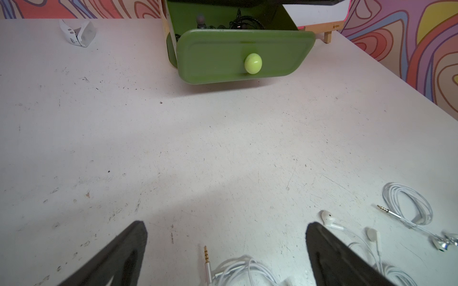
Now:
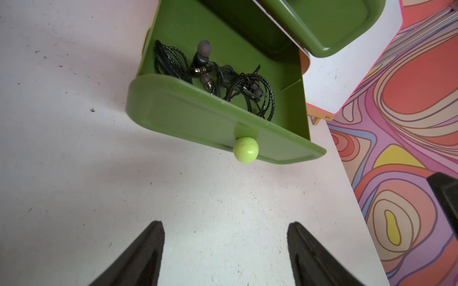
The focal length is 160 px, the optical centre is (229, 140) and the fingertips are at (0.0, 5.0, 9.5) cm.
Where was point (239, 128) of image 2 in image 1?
[243, 49]
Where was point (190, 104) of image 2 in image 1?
[208, 44]
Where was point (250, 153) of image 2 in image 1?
[256, 62]
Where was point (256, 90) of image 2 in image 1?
[246, 27]
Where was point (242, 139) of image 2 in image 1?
[247, 56]
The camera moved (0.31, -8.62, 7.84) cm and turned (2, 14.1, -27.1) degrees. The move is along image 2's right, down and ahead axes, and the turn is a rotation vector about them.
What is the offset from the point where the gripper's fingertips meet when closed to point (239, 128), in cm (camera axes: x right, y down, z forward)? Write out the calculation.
In image 1: (243, 49)
Lens distortion: small, but non-square pixels can throw off triangulation
Depth ≈ 12.8 cm
Right of the camera = (x − centre x) × depth / focal length = (239 − 229) × 12.8 / 160 = 0.8 cm
Down from the camera = (y − centre y) × depth / focal length = (128 − 140) × 12.8 / 160 = -1.0 cm
Offset = (right, down, depth) − fingertips = (0.8, -1.0, 12.8) − (0.0, 5.0, 9.5) = (0.8, -6.0, 3.3) cm
Would the fingertips close on that exact spot? no
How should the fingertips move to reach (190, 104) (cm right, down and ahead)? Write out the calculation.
In image 1: (208, 44)
Lens distortion: small, but non-square pixels can throw off triangulation
Depth ≈ 9.9 cm
Right of the camera ≈ -2.5 cm
Down from the camera ≈ -2.1 cm
Offset = (right, down, depth) − fingertips = (-2.5, -2.1, 9.9) − (0.0, 5.0, 9.5) = (-2.5, -7.1, 0.4) cm
Would the fingertips close on that exact spot? no
